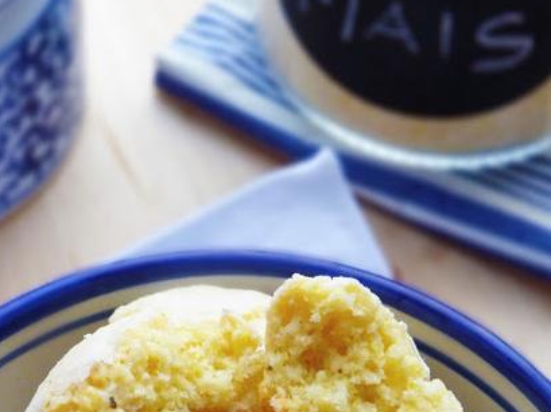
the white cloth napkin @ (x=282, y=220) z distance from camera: 23 inches
